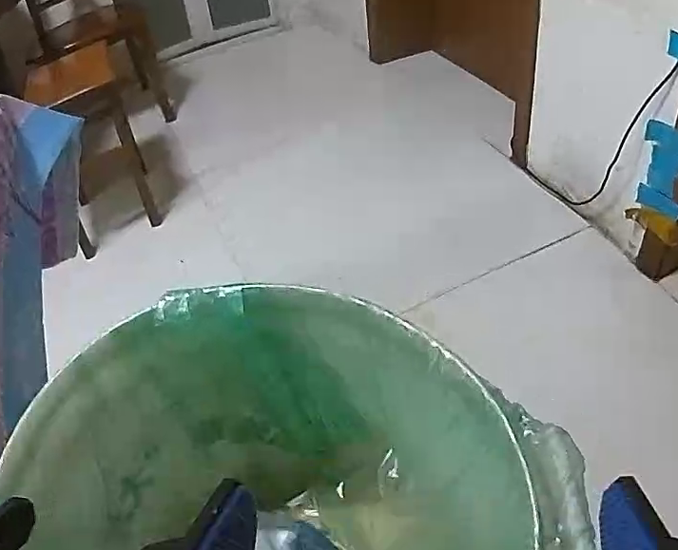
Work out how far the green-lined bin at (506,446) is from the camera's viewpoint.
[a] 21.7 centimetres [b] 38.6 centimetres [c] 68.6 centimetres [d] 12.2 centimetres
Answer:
a
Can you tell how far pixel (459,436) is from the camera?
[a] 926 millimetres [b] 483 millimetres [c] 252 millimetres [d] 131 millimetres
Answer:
c
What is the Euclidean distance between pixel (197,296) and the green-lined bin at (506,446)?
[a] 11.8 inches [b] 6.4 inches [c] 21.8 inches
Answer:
b
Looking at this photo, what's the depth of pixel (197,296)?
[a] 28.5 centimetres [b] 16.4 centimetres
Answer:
a
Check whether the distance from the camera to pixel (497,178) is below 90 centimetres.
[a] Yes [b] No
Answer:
b
